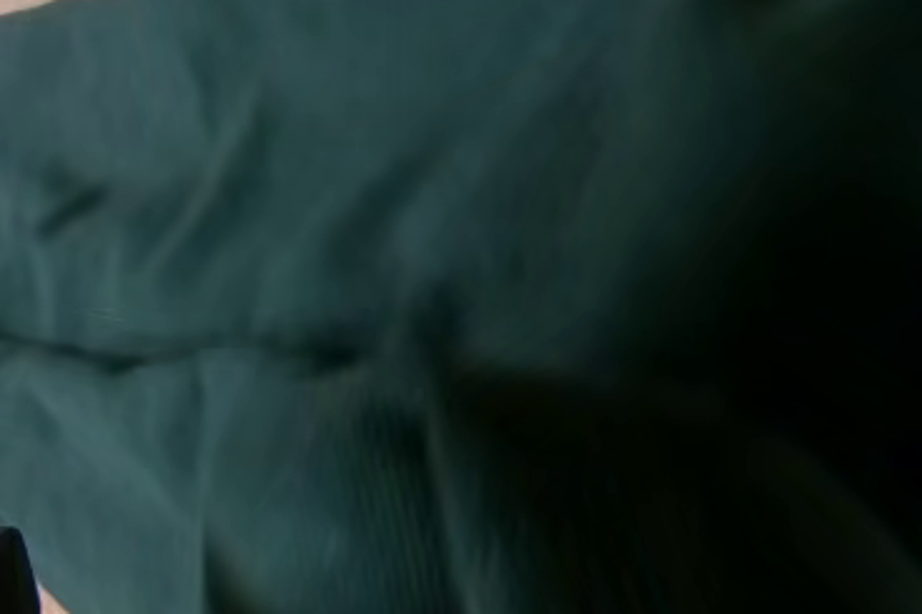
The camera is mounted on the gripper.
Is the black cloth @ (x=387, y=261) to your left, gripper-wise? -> yes
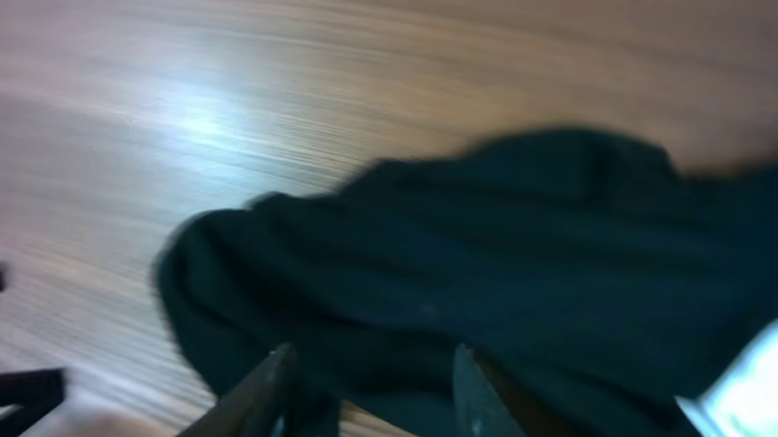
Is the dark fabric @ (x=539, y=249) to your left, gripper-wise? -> no
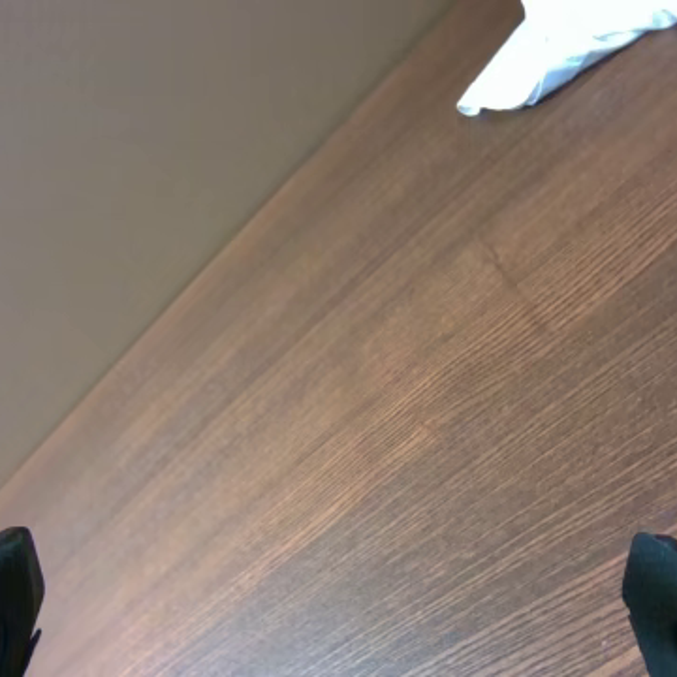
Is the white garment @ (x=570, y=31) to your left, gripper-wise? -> no
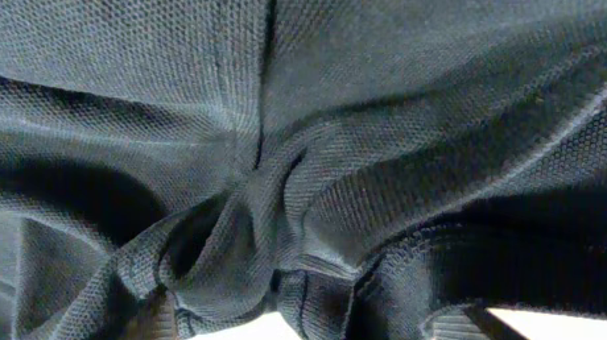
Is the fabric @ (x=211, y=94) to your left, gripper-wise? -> yes
